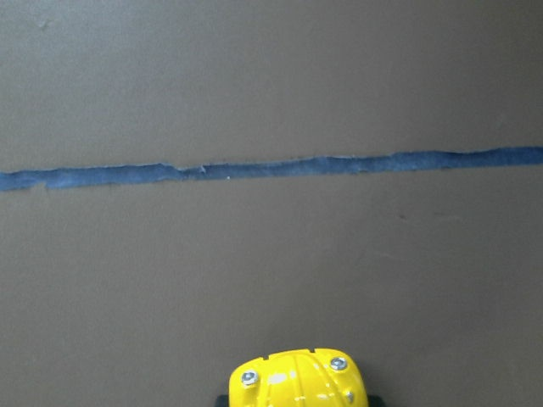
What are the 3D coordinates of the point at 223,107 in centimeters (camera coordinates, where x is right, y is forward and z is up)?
(-2.3, 19.0, 4.7)

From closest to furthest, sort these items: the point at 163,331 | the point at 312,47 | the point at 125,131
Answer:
1. the point at 163,331
2. the point at 125,131
3. the point at 312,47

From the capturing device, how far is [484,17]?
21.8 centimetres

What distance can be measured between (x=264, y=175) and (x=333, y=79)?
0.063 metres

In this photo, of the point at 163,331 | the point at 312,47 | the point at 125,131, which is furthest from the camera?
the point at 312,47

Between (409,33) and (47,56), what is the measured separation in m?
0.184

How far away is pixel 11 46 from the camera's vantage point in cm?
18.9

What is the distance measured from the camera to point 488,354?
170mm

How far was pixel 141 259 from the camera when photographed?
168 mm

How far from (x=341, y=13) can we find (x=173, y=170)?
12.3 centimetres

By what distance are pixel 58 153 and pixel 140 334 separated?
0.290 ft

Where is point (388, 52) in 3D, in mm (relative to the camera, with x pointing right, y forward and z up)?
(61, 206, 80)

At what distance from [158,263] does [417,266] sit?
0.375ft

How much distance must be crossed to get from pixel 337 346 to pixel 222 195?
0.269 feet

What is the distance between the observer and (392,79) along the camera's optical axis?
7.96 inches

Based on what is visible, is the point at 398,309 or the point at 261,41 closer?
the point at 398,309

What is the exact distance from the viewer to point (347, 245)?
0.178 metres

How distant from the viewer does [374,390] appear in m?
0.162

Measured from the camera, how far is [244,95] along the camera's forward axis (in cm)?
19.3

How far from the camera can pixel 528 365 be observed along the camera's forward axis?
6.71 inches

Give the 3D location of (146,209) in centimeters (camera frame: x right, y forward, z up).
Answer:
(-5.5, 17.4, -0.1)

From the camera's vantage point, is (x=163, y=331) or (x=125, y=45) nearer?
(x=163, y=331)
